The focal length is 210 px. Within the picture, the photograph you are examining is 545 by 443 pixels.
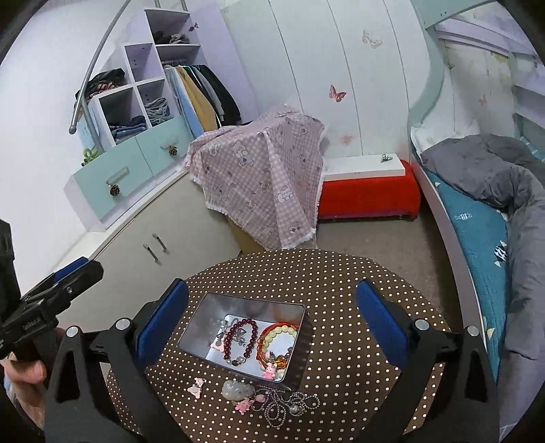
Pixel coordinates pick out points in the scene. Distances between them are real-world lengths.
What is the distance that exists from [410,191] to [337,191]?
1.609ft

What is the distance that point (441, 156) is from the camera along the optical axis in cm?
85.0

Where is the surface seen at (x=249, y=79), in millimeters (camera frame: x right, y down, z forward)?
(-164, -1066, 1301)

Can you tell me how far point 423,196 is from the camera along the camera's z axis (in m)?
1.196

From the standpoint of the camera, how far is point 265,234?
1139mm

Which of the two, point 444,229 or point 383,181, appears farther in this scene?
point 383,181

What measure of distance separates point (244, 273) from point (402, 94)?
1.494 m

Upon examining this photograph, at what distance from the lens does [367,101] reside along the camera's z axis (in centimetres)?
116.1

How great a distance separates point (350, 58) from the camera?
100.4 cm

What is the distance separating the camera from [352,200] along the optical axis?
130.0 cm

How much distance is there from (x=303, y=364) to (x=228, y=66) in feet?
5.521

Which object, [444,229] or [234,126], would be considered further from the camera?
[234,126]

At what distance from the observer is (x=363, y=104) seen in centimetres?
118.6

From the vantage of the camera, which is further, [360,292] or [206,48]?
[206,48]

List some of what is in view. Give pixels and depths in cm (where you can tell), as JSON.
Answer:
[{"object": "silver chain necklace", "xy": [289, 405]}, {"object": "pink charm", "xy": [244, 405]}, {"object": "silver tin", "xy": [196, 326], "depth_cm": 24.0}, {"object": "round brown polka-dot table", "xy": [341, 283], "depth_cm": 29.3}, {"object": "dark red bead bracelet", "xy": [252, 335]}, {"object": "pale jade stone", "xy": [236, 388], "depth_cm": 19.8}]

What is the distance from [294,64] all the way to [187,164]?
1004mm

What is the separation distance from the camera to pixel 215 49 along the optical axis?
1126 millimetres

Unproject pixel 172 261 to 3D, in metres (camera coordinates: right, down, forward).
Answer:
(-0.468, 0.184, 0.911)
